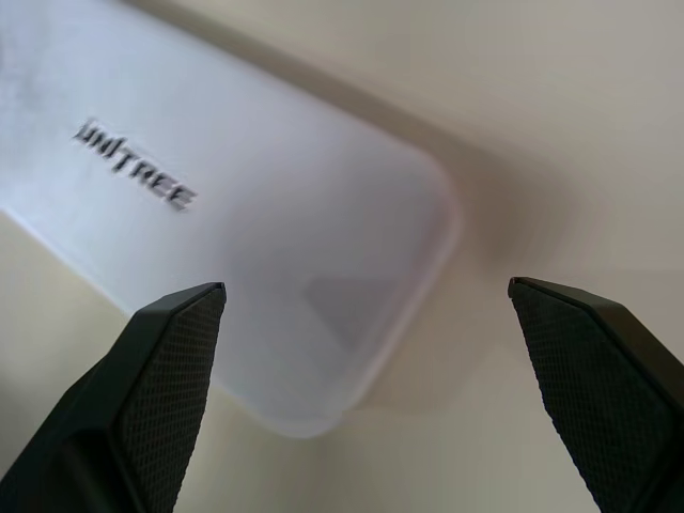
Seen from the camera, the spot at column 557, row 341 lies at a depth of 8.2 cm.
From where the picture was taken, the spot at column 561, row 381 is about 8.1 cm away.
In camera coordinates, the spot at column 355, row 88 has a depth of 13.3 cm.
